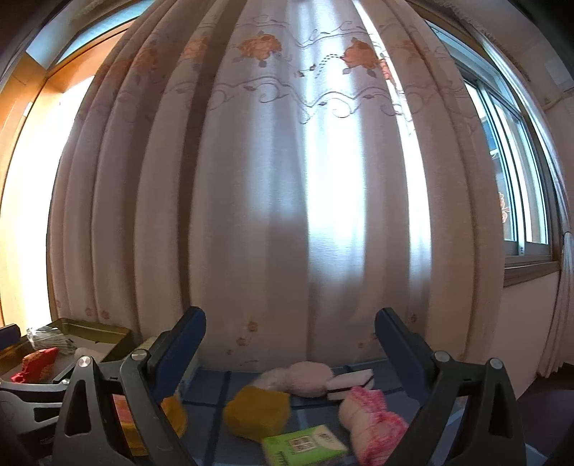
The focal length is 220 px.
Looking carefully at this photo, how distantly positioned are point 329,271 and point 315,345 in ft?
0.432

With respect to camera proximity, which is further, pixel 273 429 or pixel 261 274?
pixel 261 274

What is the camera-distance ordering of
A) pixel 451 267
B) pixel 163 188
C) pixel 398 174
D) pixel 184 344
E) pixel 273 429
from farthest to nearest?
pixel 398 174, pixel 163 188, pixel 451 267, pixel 273 429, pixel 184 344

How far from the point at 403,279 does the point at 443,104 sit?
0.327 m

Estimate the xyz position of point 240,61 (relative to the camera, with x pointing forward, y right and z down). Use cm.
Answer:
(31.3, -9.5, -36.2)

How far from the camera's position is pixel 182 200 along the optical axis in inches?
12.60

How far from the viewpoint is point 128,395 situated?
0.138ft

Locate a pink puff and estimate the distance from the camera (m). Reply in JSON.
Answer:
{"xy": [305, 378], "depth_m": 0.262}

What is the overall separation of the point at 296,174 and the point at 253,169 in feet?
0.223

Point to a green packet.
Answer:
[305, 446]

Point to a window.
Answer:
(513, 179)

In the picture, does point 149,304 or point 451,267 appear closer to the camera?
point 451,267

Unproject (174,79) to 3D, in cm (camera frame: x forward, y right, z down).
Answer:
(29.1, -22.1, -32.2)

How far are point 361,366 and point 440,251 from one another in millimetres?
239

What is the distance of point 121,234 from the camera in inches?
11.83

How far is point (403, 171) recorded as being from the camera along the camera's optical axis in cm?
33.7

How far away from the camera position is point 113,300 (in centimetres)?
29.9

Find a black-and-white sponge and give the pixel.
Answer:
(350, 385)

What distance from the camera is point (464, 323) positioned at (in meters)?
0.235

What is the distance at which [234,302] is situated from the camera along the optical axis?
32.8cm

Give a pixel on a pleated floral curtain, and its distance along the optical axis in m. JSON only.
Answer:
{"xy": [287, 179], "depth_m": 0.324}

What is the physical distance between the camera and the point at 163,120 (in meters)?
0.293

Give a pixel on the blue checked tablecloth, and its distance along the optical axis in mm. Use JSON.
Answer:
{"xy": [212, 391], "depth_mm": 257}
